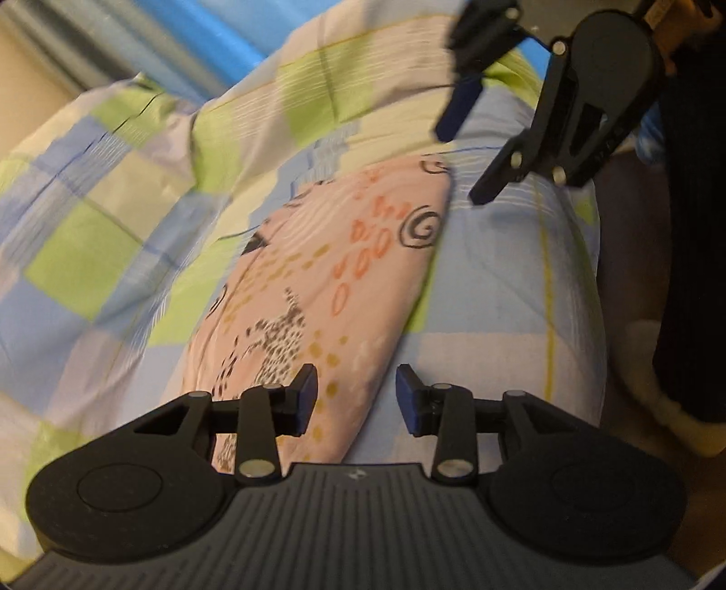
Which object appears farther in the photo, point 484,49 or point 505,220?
point 505,220

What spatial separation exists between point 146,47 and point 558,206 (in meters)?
0.837

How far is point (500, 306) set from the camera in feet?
0.544

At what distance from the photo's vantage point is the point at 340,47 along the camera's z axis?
0.383 metres

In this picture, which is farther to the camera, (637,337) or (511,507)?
(637,337)

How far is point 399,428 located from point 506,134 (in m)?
0.243

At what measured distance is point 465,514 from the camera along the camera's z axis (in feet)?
0.149

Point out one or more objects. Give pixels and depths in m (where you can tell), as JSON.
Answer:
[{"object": "folded pink garment", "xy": [317, 290], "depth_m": 0.228}, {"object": "checked bedspread", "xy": [95, 254], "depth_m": 0.415}, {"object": "dark sleeve", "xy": [694, 272]}]

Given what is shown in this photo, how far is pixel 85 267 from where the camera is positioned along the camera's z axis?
0.396 metres

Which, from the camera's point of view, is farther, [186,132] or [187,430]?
[186,132]

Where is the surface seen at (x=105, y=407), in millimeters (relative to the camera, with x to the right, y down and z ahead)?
(-355, 170, 360)

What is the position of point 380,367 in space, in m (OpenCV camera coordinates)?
(0.013, 0.040, 0.168)

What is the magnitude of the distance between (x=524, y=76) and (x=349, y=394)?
17.03 inches

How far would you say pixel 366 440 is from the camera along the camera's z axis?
0.152 metres

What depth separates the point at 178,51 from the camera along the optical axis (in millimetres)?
525

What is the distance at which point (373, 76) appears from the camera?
1.313 ft

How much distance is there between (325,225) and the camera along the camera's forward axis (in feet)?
0.896

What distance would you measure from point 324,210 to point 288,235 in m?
0.039
